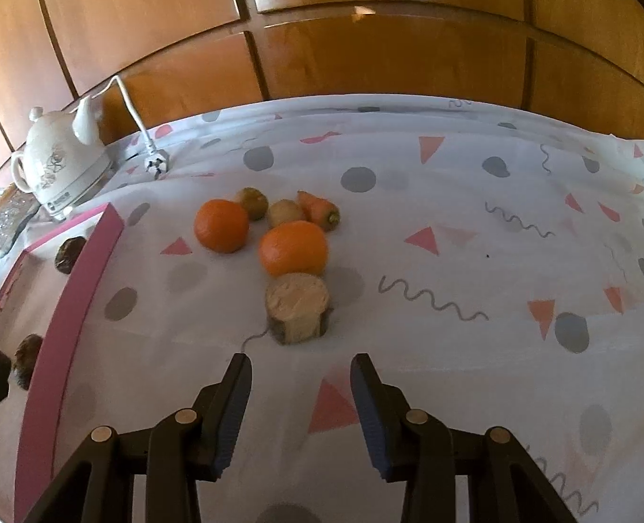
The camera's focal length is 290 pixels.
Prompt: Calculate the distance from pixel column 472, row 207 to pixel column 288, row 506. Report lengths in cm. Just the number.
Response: 22.9

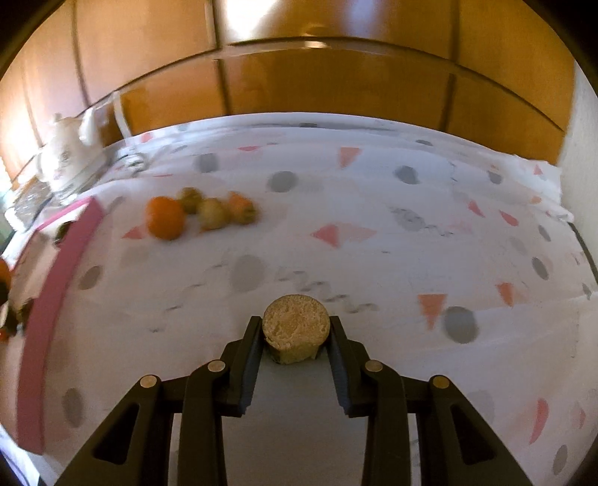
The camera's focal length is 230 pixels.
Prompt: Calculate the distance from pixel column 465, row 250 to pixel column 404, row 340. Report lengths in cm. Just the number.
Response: 10.9

